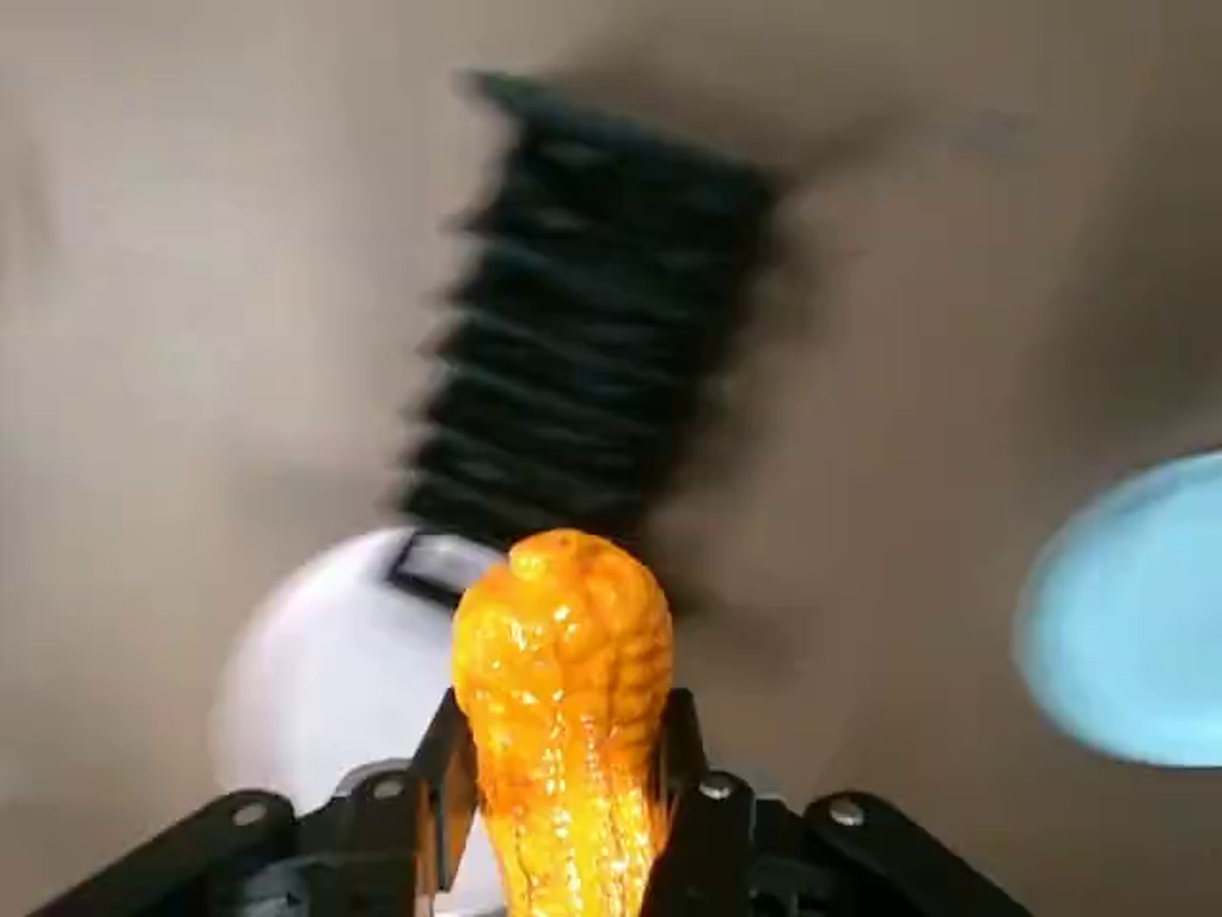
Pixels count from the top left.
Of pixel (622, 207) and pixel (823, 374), pixel (622, 207) is higher.
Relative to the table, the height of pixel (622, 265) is 2.9 cm.
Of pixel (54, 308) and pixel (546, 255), pixel (546, 255) is higher.
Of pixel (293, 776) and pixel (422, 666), pixel (293, 776) is higher.
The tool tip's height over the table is 23.9 cm.
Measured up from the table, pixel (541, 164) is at 1.9 cm.
